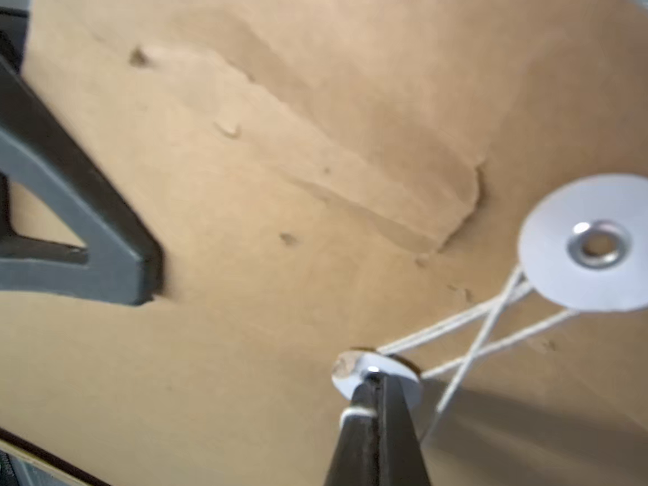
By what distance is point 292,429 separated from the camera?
0.429 feet

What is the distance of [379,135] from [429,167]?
0.036 ft

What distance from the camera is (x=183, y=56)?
0.07 metres

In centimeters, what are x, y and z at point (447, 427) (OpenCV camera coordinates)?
(3.5, 4.7, 10.4)

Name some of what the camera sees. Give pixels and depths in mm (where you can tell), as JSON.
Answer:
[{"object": "flap disc", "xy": [607, 249], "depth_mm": 62}, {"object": "white string", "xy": [480, 336]}]

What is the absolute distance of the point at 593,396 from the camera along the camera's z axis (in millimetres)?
81

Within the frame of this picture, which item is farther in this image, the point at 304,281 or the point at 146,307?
the point at 146,307

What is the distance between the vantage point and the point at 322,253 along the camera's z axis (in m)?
0.09

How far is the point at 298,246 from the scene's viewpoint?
0.09 meters

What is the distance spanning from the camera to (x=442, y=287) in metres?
0.08

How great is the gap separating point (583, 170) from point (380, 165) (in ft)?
0.12

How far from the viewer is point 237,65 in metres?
0.07

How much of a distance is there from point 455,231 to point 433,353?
1.35 inches

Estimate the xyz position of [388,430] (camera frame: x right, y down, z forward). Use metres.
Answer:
(0.014, 0.037, 0.082)

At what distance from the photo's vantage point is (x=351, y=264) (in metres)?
0.09

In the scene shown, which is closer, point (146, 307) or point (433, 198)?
point (433, 198)

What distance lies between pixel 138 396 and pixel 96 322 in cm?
3.3
